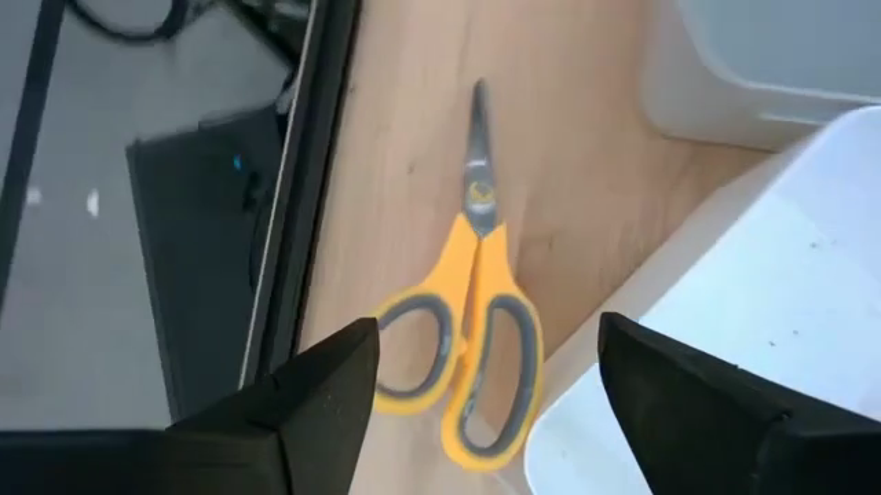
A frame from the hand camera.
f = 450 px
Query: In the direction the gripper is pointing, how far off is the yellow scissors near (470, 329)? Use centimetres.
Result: Approx. 4.9 centimetres.
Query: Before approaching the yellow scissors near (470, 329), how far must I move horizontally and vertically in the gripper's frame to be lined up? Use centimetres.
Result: Left by 0.1 centimetres; down by 2.8 centimetres.
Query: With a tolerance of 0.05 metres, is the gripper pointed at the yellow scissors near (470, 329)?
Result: Yes.
